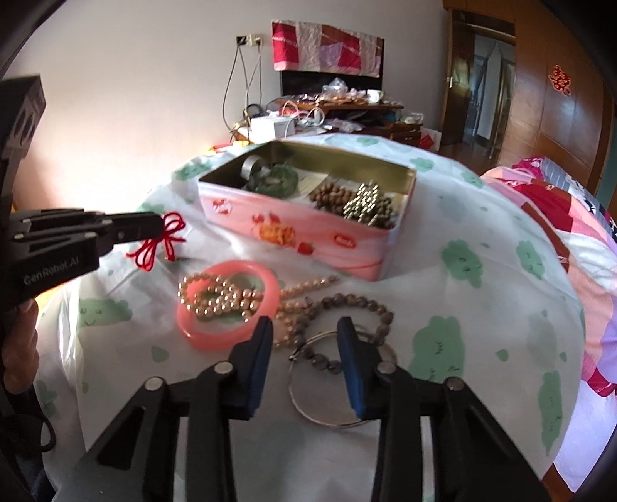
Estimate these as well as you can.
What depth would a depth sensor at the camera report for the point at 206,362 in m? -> 0.130 m.
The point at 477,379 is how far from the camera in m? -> 0.110 m.
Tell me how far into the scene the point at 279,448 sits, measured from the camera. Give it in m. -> 0.093 m.
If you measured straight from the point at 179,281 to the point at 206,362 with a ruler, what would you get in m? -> 0.078 m.
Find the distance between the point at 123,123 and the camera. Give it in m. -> 0.877 m.
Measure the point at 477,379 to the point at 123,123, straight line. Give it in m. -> 1.626 m.
